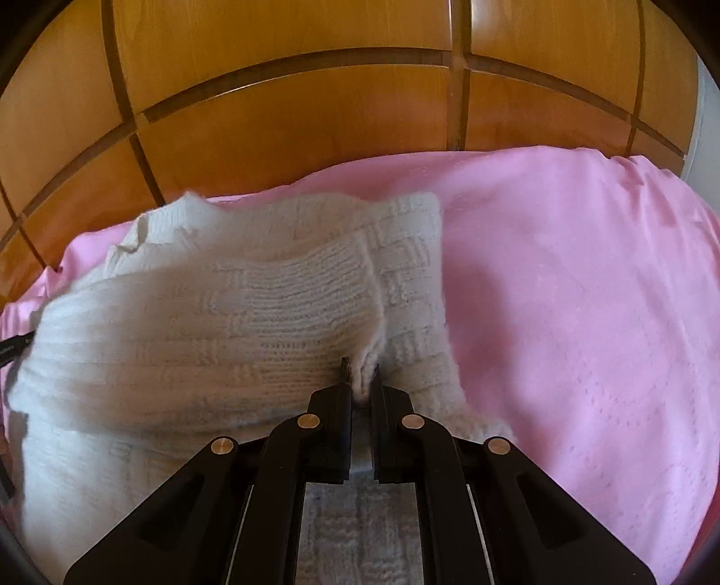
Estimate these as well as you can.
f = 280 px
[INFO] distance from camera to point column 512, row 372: 13 centimetres
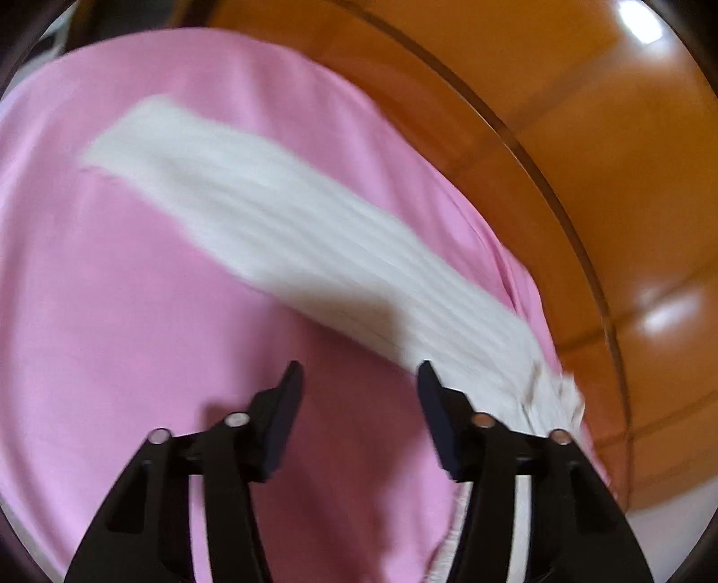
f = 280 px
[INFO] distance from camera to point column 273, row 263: 16 centimetres
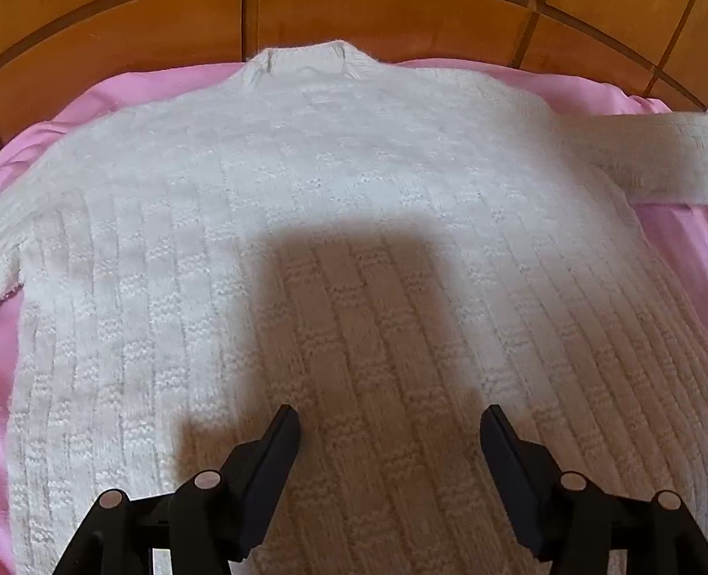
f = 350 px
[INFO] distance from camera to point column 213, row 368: 15 centimetres
